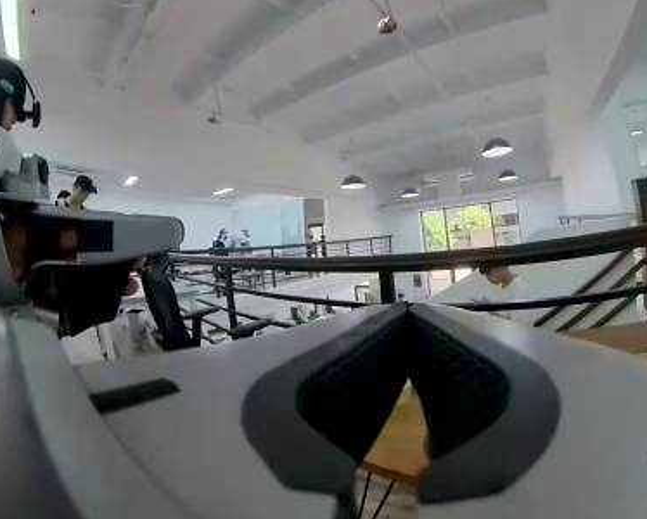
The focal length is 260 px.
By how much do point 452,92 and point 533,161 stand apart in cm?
284.2

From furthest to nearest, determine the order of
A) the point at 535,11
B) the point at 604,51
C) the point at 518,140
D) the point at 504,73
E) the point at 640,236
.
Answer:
1. the point at 518,140
2. the point at 504,73
3. the point at 535,11
4. the point at 604,51
5. the point at 640,236

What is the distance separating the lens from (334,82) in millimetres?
3807

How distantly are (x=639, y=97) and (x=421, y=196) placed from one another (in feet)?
17.50

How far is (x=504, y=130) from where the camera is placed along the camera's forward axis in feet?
15.17

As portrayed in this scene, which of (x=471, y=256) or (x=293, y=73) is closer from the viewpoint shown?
(x=471, y=256)

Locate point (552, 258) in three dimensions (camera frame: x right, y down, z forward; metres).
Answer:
(0.807, 0.051, 0.729)

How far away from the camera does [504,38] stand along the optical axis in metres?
2.26

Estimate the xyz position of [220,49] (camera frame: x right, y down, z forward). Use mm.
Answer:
(-1768, -2904, 3172)

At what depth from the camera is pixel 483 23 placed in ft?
6.64

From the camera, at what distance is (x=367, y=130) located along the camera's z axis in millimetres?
5542

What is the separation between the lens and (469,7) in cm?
192.4

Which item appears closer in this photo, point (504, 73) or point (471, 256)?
point (471, 256)

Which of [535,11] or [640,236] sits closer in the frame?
[640,236]

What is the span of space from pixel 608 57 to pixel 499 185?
4855 mm

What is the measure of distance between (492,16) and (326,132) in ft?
14.13

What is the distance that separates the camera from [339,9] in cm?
235.1

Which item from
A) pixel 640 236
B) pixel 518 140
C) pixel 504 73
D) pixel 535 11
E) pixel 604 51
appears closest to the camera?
pixel 640 236

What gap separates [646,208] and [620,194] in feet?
3.85

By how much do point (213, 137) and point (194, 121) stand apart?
52.8 cm

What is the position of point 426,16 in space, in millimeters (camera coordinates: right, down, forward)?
(1137, -3101, 2240)

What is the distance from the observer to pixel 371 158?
648.6 centimetres

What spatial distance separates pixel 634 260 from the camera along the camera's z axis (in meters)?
1.28
